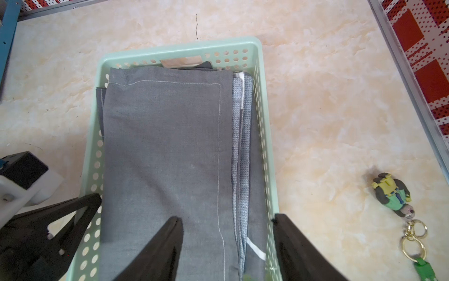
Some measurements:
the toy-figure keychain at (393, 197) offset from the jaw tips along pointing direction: 10.7 cm
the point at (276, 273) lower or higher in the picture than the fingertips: lower
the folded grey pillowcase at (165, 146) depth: 22.1 cm
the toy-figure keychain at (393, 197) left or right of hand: right
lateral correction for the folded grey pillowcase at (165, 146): left
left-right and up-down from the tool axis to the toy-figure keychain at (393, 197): right by 24.2 cm, then down by 8.2 cm
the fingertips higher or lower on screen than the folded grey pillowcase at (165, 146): lower
